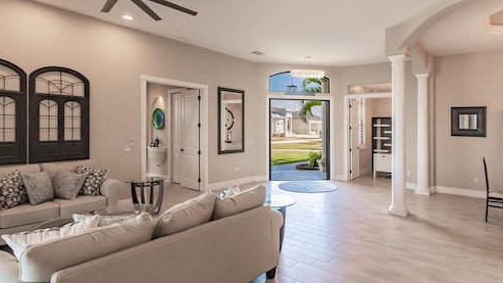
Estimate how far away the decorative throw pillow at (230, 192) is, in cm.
297.9
